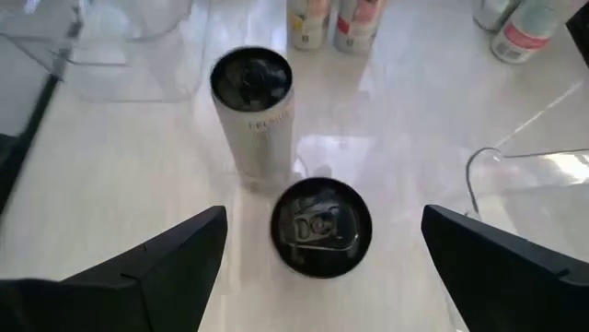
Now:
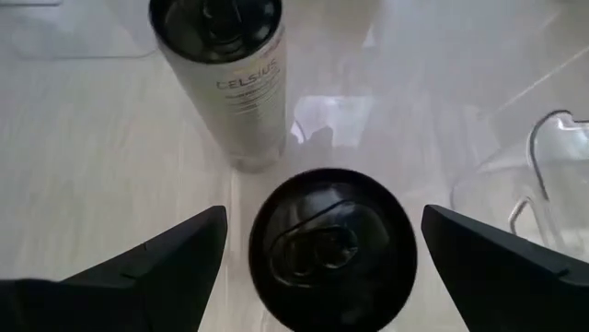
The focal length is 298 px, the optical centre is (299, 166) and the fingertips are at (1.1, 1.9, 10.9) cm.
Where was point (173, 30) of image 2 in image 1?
[223, 90]
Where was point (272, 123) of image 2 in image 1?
[282, 154]
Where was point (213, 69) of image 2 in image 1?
[246, 115]
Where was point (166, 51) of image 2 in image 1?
[217, 103]
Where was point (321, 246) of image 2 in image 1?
[315, 223]
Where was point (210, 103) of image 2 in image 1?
[241, 138]
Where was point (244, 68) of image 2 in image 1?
[267, 115]
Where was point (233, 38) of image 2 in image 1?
[261, 96]
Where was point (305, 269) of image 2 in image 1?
[304, 236]
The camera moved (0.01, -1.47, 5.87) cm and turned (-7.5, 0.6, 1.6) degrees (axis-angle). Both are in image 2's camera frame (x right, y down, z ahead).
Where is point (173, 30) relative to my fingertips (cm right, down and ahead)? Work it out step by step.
In image 1: (223, 90)
Lens distortion: small
With the camera's turn undone = (223, 90) rotated by (7.5, -0.6, -1.6) degrees = (214, 49)
Disparity in x = 214 - 173 = 41 px
Pixels from centre = 214 - 299 = -85 px
Depth = (focal length · move right - pixels from centre · move ahead) / disparity = (298 · 0.01 - (-85) · 5.87) / 41 = (2.98 - (-498.95)) / 41 = 501.93 / 41 = 12.2 cm
Right of the camera = (x - centre x) · depth / focal length = (173 - 299) · 12.2 / 298 = -5.2 cm
Down from the camera = (y - centre y) · depth / focal length = (30 - 166) · 12.2 / 298 = -5.6 cm
From the fingertips = (right, down, depth) - fingertips = (-5.2, -5.6, 12.2) - (1.1, 1.9, 10.9) = (-6.3, -7.5, 1.3) cm
Would the fingertips close on that exact spot? no
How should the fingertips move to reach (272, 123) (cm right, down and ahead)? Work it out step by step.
In image 1: (282, 154)
Lens distortion: small
With the camera's turn undone = (282, 154) rotated by (7.5, -0.6, -1.6) degrees = (278, 115)
Disparity in y = 115 - 123 = -8 px, too small to triangulate
Estimated depth ≈ 19.3 cm
Right of the camera = (x - centre x) · depth / focal length = (272 - 299) · 19.3 / 298 = -1.7 cm
Down from the camera = (y - centre y) · depth / focal length = (123 - 166) · 19.3 / 298 = -2.8 cm
From the fingertips = (right, down, depth) - fingertips = (-1.7, -2.8, 19.3) - (1.1, 1.9, 10.9) = (-2.8, -4.7, 8.4) cm
Would the fingertips close on that exact spot? no
